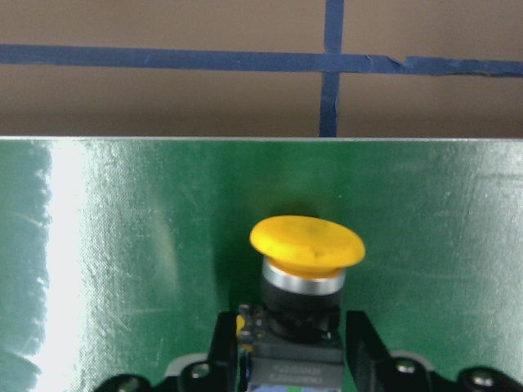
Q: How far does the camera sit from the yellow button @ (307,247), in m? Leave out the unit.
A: 0.135
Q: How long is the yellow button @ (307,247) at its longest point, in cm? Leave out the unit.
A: 4.2
